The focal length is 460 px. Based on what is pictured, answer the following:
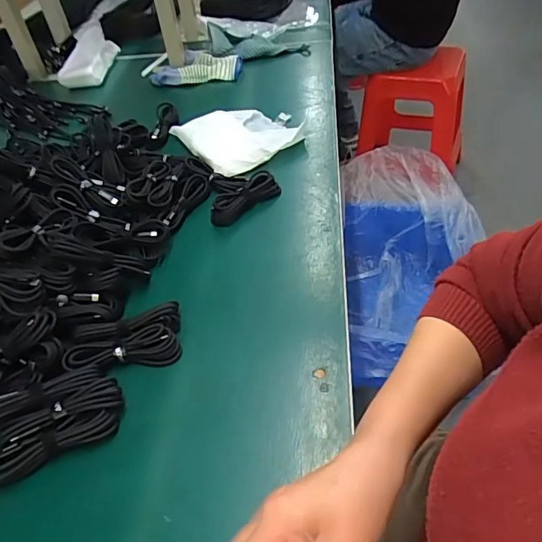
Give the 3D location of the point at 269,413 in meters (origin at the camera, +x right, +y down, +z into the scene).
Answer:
(-0.001, 0.129, 0.416)

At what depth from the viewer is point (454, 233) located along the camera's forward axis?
133.3cm

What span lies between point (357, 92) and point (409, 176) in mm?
1030

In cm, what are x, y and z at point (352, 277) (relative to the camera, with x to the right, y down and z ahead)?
(27.5, 2.2, 154.1)

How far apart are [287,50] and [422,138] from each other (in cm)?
129.7

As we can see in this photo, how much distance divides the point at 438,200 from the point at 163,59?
0.92 m

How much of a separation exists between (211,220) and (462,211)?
3.319ft

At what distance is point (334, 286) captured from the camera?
528mm

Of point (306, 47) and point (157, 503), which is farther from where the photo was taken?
point (306, 47)

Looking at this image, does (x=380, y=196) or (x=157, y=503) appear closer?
(x=157, y=503)

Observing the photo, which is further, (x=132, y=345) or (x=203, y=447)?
(x=132, y=345)

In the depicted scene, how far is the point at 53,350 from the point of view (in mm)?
452

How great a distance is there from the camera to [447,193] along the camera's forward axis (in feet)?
4.67

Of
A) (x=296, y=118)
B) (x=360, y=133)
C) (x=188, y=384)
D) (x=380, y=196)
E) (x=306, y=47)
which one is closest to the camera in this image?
(x=188, y=384)

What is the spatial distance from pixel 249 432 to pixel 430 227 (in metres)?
1.21

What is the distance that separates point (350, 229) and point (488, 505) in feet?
4.38

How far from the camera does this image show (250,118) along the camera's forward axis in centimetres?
80.2

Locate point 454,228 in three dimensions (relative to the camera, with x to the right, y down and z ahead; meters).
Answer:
(0.538, -0.126, 1.347)

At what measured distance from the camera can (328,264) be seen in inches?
21.51

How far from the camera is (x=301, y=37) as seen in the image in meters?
1.08

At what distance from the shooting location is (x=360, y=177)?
153.8cm

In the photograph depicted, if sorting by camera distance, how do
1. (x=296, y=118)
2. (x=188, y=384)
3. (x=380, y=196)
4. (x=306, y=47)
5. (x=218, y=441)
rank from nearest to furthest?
(x=218, y=441) → (x=188, y=384) → (x=296, y=118) → (x=306, y=47) → (x=380, y=196)

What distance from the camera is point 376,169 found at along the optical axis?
157.4 cm
